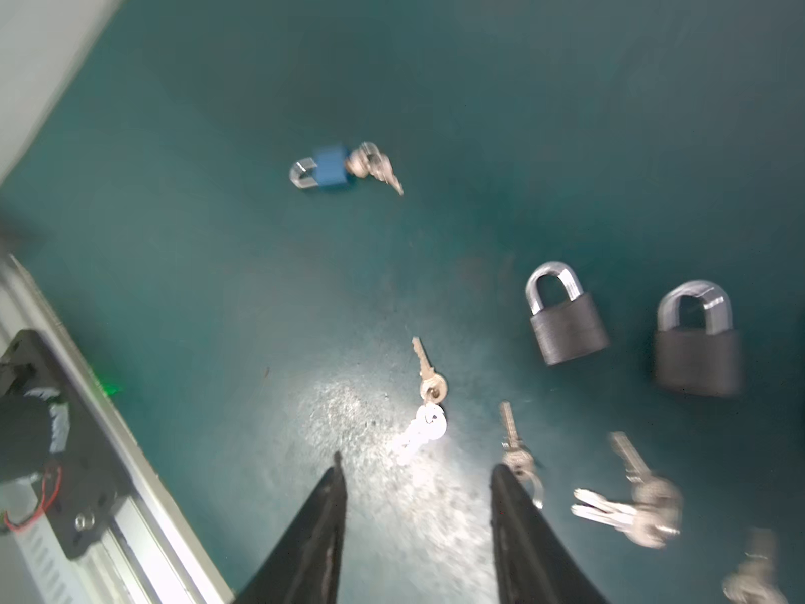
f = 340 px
Q1. After rotating this photo by 180 degrees, is the black padlock at (698,355) to the left or right of the silver key at (519,454)?
A1. Left

Q2. Putting the silver key at (519,454) and the black padlock at (698,355) in a lunchbox without changing their sideways order in the image, on which side does the silver key at (519,454) end up: right or left?
A2. Left

Q3. A caption banner slides in from one edge of the photo. From which edge, bottom or top, must it come to cover the black padlock at (698,355) before the silver key at (519,454)?
A3. Top

